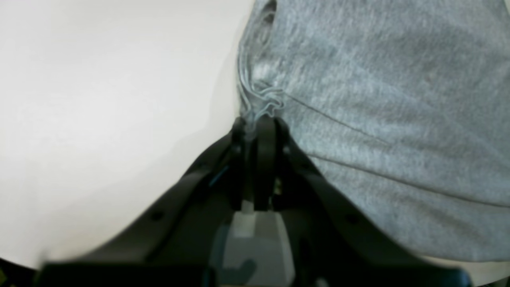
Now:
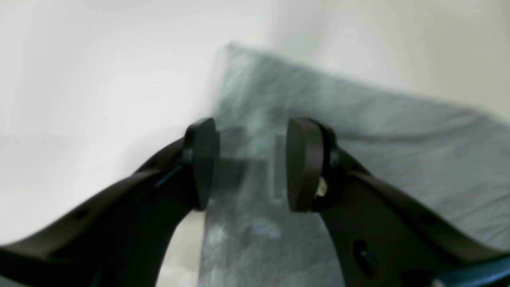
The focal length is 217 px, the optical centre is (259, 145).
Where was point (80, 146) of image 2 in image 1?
out of view
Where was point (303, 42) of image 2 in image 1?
out of view
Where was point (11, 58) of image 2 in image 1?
out of view
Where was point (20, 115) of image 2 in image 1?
out of view
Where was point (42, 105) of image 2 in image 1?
out of view
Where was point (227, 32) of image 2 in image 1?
out of view
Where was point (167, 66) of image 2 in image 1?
out of view
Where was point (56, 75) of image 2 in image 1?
out of view
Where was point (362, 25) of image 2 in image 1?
out of view
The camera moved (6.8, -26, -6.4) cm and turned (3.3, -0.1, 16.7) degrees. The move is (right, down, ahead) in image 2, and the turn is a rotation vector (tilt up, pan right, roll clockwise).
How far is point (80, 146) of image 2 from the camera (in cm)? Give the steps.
In image 1: out of view, so can't triangulate
Depth ≈ 13.8 cm
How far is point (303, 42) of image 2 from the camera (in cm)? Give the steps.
In image 1: out of view, so can't triangulate
Depth ≈ 18.3 cm
